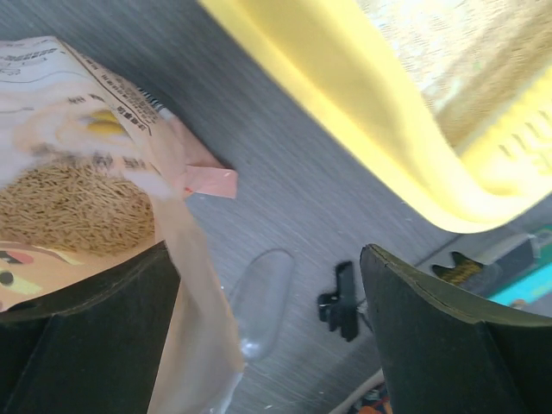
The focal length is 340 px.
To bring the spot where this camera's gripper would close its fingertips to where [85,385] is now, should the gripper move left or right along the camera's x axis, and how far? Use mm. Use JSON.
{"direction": "left", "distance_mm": 41}

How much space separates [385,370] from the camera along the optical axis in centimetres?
11.6

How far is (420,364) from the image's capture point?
88mm

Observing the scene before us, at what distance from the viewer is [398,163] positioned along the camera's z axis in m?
0.218

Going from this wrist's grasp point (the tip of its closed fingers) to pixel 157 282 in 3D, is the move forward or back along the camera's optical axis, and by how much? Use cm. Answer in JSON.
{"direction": "back", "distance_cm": 3.1}

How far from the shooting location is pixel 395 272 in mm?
107

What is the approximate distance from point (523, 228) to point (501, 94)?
169mm

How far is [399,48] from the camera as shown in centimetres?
28.5

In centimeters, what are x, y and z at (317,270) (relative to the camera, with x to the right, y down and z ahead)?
(4.2, 6.7, 35.2)

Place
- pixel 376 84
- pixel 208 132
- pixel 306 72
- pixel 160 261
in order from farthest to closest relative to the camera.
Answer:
1. pixel 208 132
2. pixel 306 72
3. pixel 376 84
4. pixel 160 261

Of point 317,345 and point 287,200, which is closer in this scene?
point 287,200

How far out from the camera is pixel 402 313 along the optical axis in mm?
101

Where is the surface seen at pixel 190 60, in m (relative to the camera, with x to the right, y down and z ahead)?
(-0.067, -0.112, 0.257)

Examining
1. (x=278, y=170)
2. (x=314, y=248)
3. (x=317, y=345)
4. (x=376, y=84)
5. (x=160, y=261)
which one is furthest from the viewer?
(x=317, y=345)

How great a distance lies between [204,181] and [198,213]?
0.033 m

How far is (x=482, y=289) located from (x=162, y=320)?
1.113 ft

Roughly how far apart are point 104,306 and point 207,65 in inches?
8.78

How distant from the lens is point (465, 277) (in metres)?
0.339

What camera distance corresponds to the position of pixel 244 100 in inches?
10.88

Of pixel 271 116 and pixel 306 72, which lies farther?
pixel 271 116

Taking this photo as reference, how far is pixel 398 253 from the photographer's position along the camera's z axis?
0.366 meters

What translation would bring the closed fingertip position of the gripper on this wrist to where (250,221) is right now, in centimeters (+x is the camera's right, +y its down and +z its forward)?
(-2.2, -0.4, 16.7)

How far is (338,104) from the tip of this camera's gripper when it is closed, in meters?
0.099

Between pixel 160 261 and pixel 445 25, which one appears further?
pixel 445 25

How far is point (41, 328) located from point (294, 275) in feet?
0.978

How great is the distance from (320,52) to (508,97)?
0.636 feet

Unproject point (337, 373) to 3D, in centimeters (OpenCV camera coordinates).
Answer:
(7.4, 20.5, 41.4)
